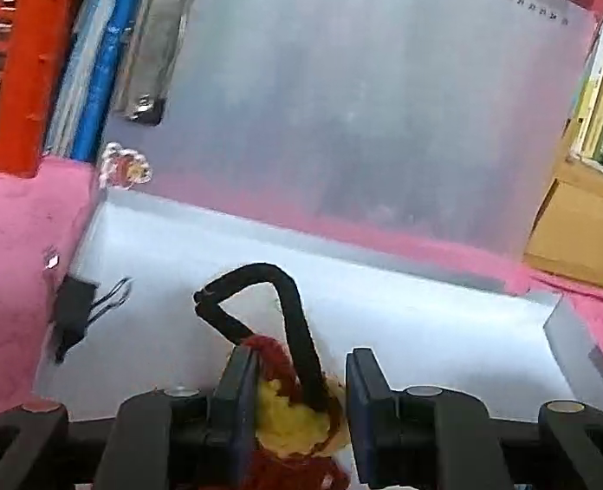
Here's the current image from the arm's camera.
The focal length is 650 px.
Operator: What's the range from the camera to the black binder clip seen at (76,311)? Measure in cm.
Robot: 24.6
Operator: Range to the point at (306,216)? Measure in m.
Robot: 0.438
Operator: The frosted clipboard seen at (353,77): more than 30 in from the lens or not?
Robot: Nope
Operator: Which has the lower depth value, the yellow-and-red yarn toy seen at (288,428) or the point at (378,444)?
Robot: point at (378,444)
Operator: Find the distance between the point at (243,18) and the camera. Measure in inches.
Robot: 14.6
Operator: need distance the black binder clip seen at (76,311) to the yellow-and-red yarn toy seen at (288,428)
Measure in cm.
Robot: 13.3
